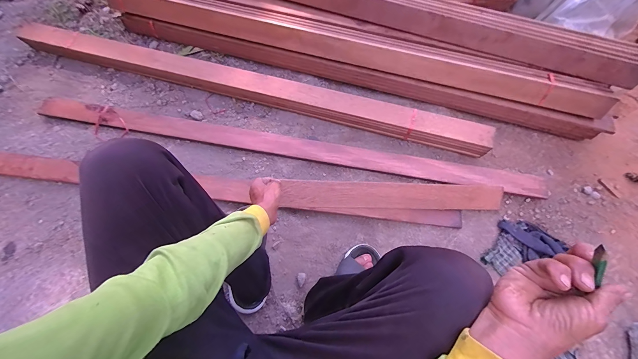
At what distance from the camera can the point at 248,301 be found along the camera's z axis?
636 mm

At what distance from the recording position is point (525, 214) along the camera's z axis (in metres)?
0.740

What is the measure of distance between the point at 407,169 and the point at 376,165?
0.088 metres

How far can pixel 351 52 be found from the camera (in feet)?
2.585

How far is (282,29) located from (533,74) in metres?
0.708

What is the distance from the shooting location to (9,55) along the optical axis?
0.917 metres

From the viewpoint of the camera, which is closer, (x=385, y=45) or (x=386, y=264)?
(x=386, y=264)

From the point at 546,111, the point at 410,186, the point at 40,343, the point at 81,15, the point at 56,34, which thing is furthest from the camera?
the point at 81,15

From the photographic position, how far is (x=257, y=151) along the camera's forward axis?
79.5cm

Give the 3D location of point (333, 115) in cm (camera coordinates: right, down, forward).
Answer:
(4.4, -18.8, 80.0)

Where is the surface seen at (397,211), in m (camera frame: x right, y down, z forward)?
(0.206, 0.083, 0.706)

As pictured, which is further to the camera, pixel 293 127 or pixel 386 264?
pixel 293 127

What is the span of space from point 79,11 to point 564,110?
160.7 cm

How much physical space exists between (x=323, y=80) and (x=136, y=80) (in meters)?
0.609

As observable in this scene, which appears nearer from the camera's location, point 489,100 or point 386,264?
point 386,264

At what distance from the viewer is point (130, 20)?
0.907m

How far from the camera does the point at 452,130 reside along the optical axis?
29.39 inches

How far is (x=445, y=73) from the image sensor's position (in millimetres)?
767

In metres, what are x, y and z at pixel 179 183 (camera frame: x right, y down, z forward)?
(-0.199, 0.006, 0.386)

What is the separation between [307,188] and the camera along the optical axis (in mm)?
629

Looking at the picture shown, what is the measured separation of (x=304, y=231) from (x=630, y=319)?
0.797m

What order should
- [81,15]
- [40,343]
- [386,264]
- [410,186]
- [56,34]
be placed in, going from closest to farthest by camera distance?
1. [40,343]
2. [386,264]
3. [410,186]
4. [56,34]
5. [81,15]

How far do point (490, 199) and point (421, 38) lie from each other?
506mm
